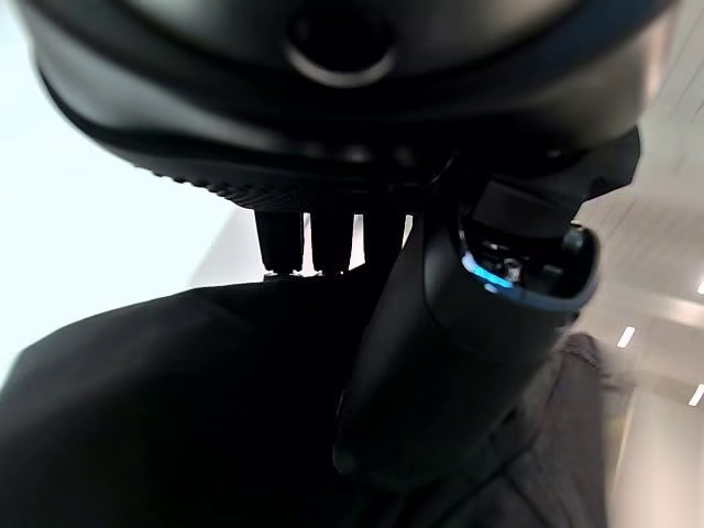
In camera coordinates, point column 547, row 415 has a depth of 11 cm.
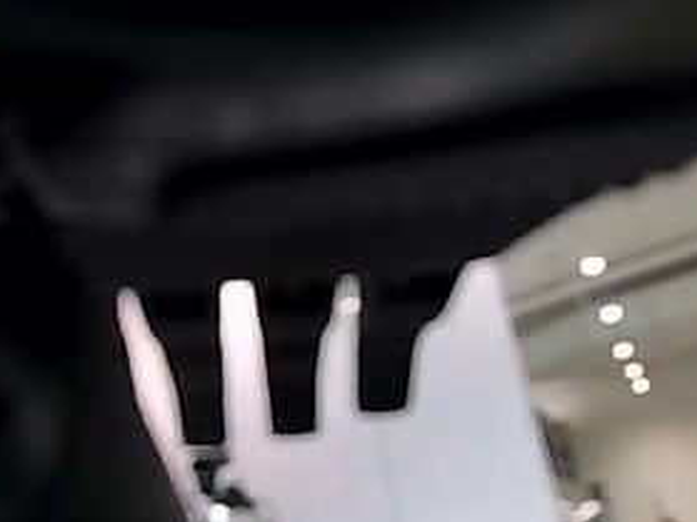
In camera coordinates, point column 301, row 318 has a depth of 13 cm.
